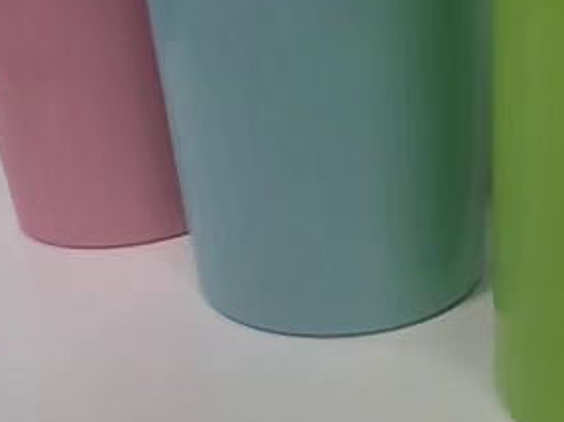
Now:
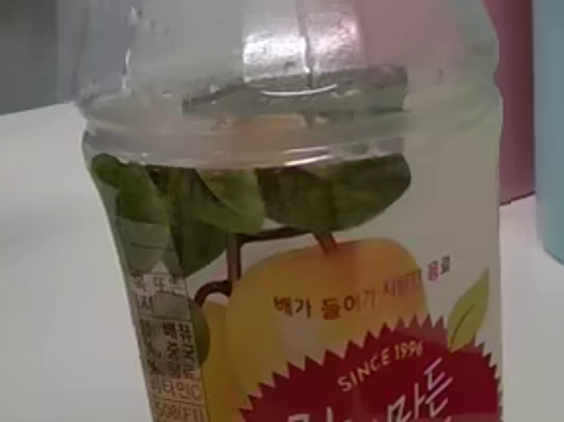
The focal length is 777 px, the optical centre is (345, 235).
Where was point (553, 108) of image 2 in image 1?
[178, 148]
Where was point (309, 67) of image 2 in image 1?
out of view
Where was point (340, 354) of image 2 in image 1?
out of view
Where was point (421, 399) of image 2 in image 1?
out of view
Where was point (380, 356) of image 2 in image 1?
out of view
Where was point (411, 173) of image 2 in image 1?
out of view
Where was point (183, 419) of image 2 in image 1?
out of view
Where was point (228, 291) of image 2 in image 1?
out of view
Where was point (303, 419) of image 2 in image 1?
out of view
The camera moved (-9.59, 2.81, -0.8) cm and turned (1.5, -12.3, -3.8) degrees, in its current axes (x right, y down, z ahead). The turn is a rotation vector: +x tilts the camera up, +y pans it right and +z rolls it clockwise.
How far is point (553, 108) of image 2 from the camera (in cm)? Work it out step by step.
Match in image 1: (178, 148)
Lens distortion: small
Without the rotation = (178, 148) rotated by (-1.5, 12.3, 3.8) degrees = (353, 165)
Shift in x = 353 - 553 = -200 px
Pixels from centre = 353 - 345 = 8 px
Depth = (focal length × move right - pixels from centre × move ahead) / shift = (777 × (-9.59) - 8 × (-0.8)) / (-200) = (-7451.43 - (-6.4)) / (-200) = -7445.03 / (-200) = 37.2 cm
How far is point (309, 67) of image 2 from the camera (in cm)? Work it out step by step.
Match in image 1: out of view, so can't triangulate
Depth ≈ 9.8 cm
